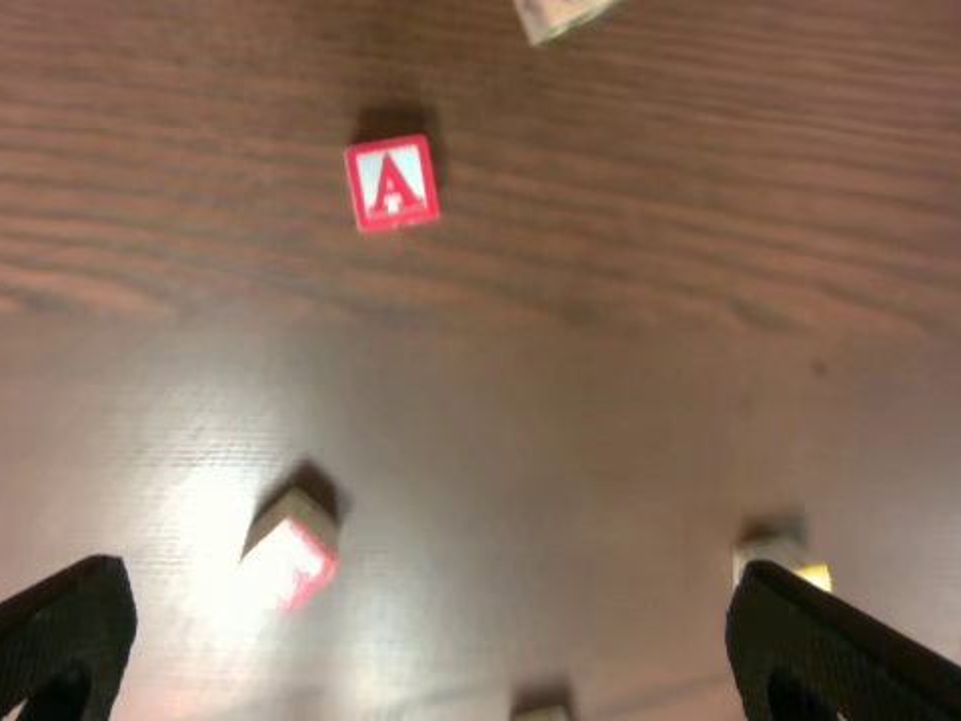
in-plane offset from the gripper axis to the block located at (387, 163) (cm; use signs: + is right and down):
[-1.3, -3.3]
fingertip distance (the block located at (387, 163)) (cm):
17.1
